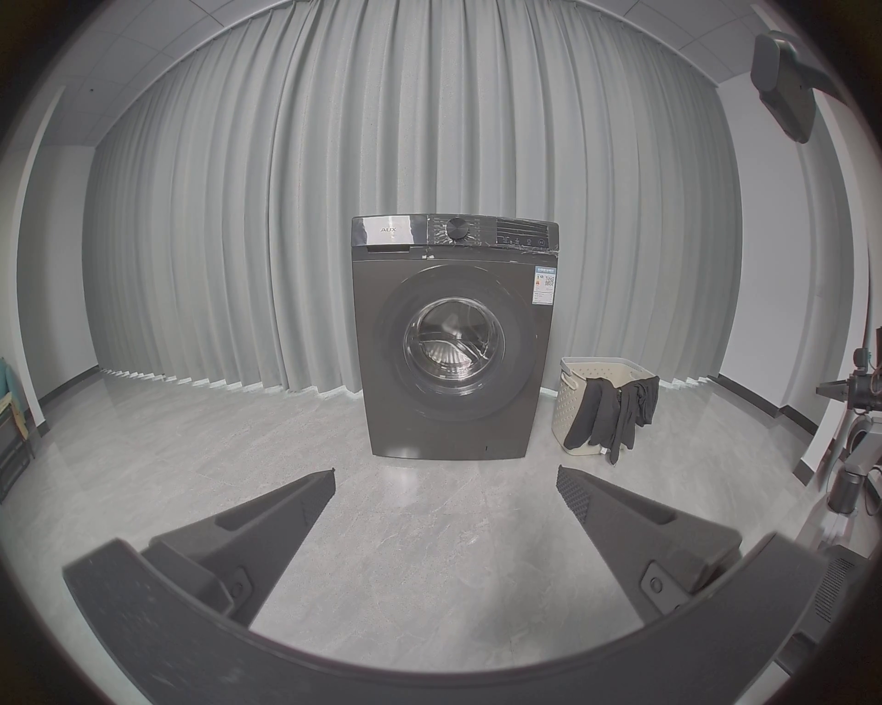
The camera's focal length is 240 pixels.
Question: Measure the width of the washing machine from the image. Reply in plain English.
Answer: Somewhere near 22.9 inches.

